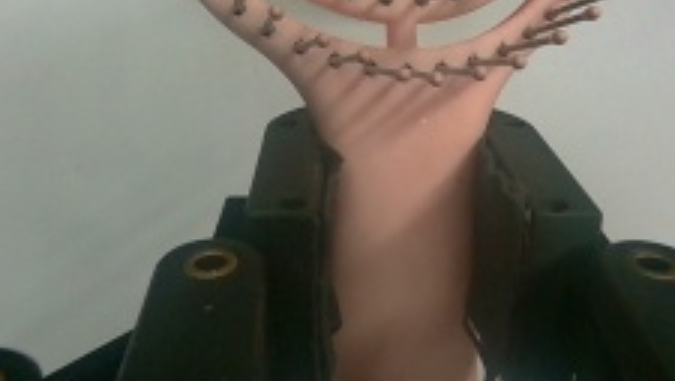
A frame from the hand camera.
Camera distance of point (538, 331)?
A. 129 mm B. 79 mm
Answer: B.
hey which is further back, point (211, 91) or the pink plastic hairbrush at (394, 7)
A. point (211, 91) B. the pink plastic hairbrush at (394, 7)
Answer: A.
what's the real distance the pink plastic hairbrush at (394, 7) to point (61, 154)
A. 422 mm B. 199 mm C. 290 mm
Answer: B.
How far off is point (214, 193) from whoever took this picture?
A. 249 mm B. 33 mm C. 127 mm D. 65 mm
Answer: A.
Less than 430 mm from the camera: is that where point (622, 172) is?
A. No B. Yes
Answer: B.
